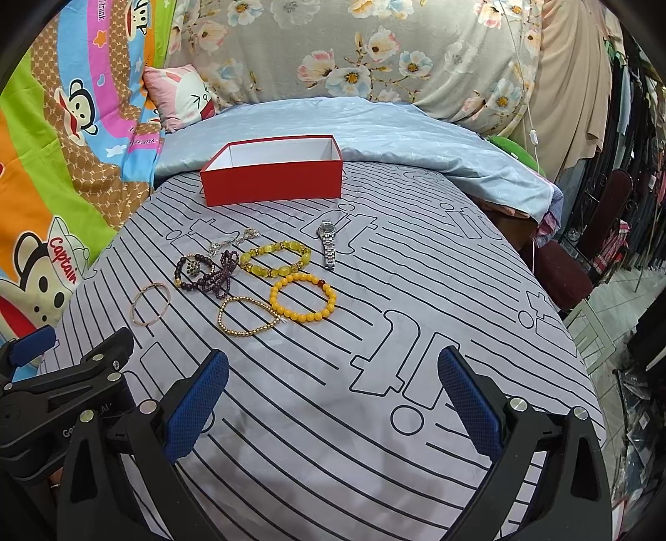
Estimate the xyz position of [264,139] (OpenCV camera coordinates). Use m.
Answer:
(-0.148, -0.299, 0.478)

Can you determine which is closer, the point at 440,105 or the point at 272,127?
the point at 272,127

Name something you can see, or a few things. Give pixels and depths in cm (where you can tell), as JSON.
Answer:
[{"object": "pale blue quilt", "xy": [375, 129], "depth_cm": 70.4}, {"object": "yellow stone bracelet", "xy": [276, 259]}, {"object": "dark bead bracelet", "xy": [196, 271]}, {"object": "orange bead bracelet", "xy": [303, 298]}, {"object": "dark red chair", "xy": [563, 276]}, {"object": "open red box", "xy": [273, 181], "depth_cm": 37.3}]

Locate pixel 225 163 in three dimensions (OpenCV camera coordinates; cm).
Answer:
(-22.5, -24.3, 46.4)

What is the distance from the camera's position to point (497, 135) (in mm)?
986

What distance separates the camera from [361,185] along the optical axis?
0.443m

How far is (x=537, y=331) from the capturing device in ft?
0.741

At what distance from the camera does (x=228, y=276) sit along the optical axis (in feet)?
0.878

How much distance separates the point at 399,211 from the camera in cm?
38.4

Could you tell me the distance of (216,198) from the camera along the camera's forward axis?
38.0 centimetres

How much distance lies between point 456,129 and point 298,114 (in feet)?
2.389

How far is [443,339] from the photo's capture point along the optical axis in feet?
0.734

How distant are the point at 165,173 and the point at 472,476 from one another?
745 mm

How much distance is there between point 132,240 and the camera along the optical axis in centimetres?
31.6

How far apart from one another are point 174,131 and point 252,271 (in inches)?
37.20

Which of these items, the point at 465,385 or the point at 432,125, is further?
the point at 432,125

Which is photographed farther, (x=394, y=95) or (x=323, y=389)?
(x=394, y=95)

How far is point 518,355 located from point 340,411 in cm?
18.8
